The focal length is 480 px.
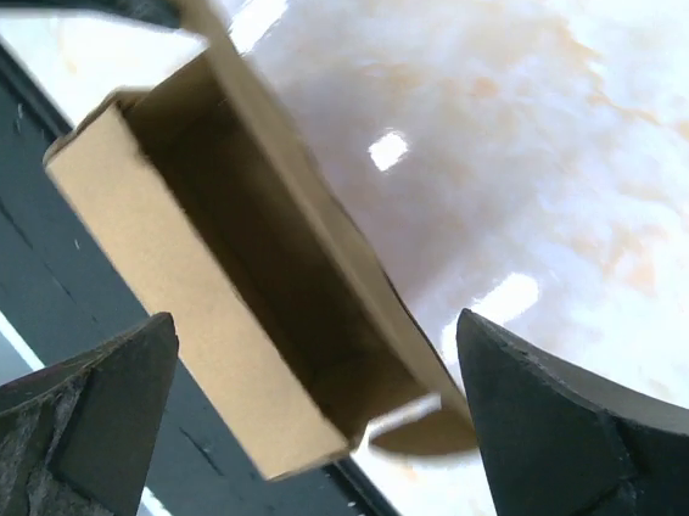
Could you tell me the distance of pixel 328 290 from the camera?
0.971 feet

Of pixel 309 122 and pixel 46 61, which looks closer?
pixel 309 122

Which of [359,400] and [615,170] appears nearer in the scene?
[359,400]

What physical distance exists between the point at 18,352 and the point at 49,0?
283mm

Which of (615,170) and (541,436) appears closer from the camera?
(541,436)

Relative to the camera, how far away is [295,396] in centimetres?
20.6

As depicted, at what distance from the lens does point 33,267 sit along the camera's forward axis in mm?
329

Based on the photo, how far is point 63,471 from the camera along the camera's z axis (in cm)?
8.1

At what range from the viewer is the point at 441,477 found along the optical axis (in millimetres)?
308

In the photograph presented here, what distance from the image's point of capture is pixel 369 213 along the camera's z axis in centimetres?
29.2

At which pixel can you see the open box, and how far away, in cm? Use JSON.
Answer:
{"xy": [222, 276], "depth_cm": 19.6}

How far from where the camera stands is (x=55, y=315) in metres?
0.331

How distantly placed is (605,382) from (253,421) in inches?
6.25

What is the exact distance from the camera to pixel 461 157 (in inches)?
10.98

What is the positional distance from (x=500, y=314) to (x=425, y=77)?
0.481ft

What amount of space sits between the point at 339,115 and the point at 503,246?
12.5 cm

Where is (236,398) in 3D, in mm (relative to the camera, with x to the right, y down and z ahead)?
(-48, 63, 211)

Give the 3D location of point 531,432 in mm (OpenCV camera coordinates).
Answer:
(38, 36, 99)
